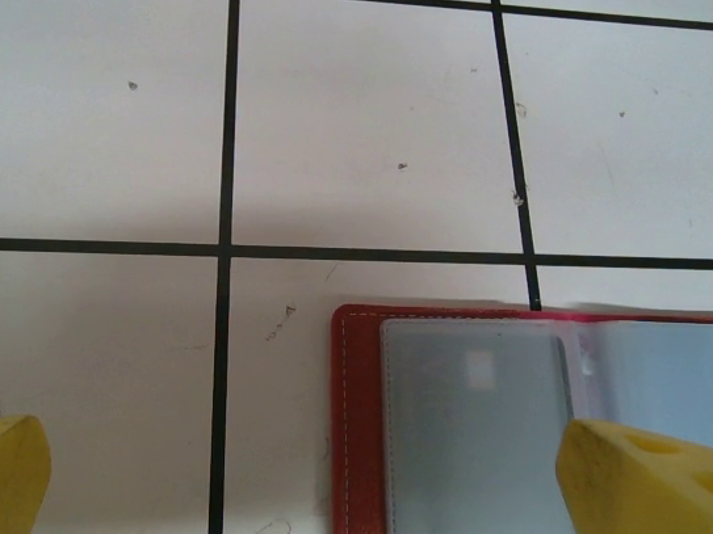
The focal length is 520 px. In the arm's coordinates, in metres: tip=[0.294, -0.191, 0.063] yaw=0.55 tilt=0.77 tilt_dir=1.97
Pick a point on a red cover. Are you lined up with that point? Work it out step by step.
Red cover: at (355, 327)
Where the gripper would land if it went straight down: (273, 433)
Gap right in the picture ≈ 0.025 m
Gap up in the picture ≈ 0.031 m
Picture right, in the arm's axes = (cos(yaw), sin(yaw)) = (cos(0.55), sin(0.55)) = (0.853, 0.523)
Picture up, in the arm's axes = (-sin(yaw), cos(yaw)) = (-0.523, 0.853)
Move = gap right × picture right + gap up × picture up = 0.025 × (0.853, 0.523) + 0.031 × (-0.523, 0.853) = (0.005, 0.040) m
Goal = tip + move = (0.294, -0.191) + (0.005, 0.040) = (0.299, -0.151) m
Length of the move = √(0.005² + 0.040²) = 0.040 m
Lined up (within 0.02 m)? 0.040 ≥ 0.02, so no
